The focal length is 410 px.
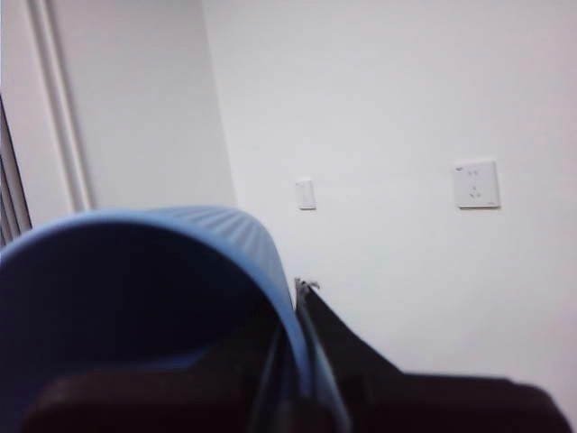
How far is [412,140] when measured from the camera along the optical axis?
0.916 m

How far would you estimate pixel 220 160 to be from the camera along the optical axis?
1.397 meters

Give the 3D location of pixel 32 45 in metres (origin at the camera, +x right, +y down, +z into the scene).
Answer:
(-0.724, -0.468, 1.121)

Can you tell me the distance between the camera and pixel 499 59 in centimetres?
76.9

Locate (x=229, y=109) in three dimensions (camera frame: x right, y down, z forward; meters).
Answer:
(-0.218, -0.349, 1.343)

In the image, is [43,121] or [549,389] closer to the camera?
[549,389]

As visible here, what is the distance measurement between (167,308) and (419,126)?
82.7 cm

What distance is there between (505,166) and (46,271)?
0.819 metres

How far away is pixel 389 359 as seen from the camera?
1054 mm

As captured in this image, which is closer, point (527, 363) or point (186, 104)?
point (527, 363)

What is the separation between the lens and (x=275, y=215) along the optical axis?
128.4cm

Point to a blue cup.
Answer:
[180,239]

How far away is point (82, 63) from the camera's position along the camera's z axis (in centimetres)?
119.4

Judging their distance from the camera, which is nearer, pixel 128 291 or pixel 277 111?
pixel 128 291

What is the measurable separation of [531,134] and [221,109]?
3.117 feet

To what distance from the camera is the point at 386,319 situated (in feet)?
3.398

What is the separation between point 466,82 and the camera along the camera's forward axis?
2.681 ft

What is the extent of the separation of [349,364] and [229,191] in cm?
136.5
